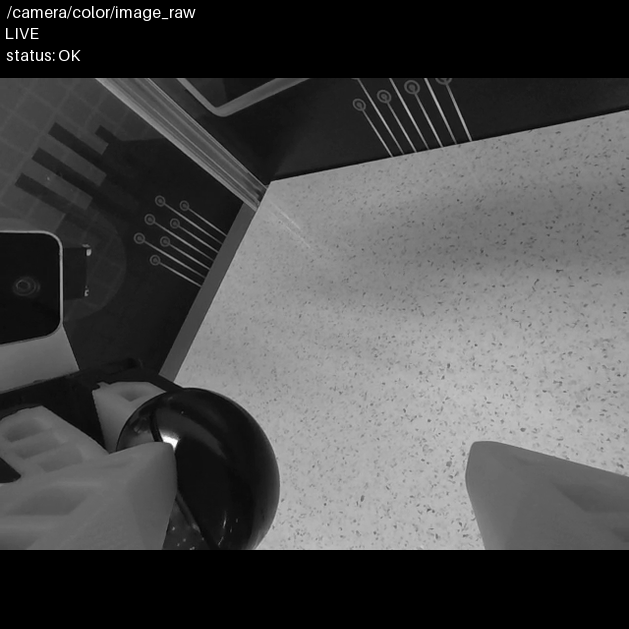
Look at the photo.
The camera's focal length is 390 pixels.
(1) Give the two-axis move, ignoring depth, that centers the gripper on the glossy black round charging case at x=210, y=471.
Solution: Needs 2.7cm left and 0.3cm down to point at the glossy black round charging case at x=210, y=471.
